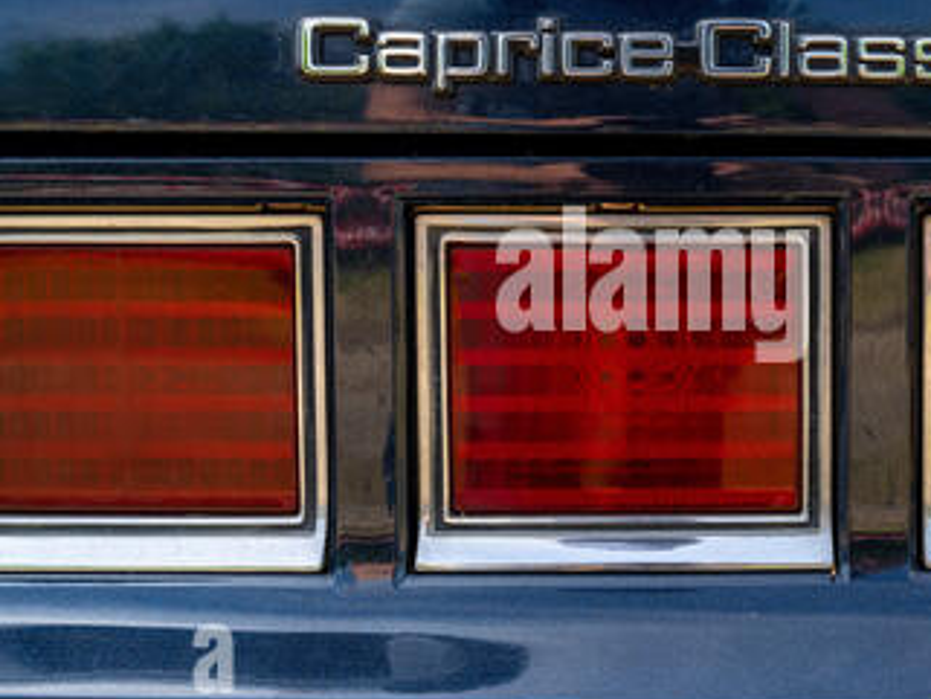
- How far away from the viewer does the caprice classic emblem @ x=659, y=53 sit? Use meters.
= 0.706
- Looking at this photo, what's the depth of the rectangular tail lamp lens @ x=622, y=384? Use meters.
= 0.724
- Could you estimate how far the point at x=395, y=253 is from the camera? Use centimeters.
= 71.4
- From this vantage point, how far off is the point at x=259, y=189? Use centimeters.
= 71.4
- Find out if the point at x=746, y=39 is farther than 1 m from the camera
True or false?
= False
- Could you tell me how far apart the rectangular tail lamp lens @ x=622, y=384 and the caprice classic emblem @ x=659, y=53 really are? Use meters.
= 0.125
